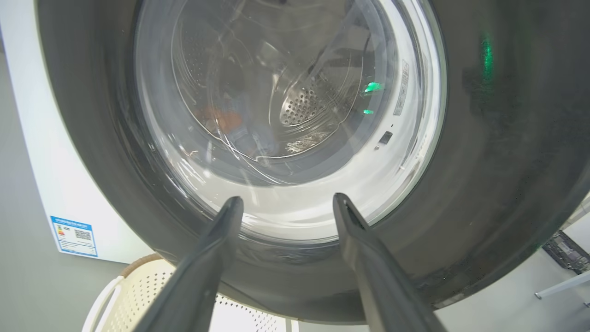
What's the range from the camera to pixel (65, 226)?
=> About 15.5 inches
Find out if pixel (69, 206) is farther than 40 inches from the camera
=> No
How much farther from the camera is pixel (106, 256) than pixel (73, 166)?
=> About 5.3 inches
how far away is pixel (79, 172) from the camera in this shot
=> About 12.9 inches
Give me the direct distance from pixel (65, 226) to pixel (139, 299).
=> About 7.5 inches
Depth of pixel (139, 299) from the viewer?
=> About 15.2 inches
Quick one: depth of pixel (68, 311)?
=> About 15.1 inches
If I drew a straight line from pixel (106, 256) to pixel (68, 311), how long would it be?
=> About 4.1 inches
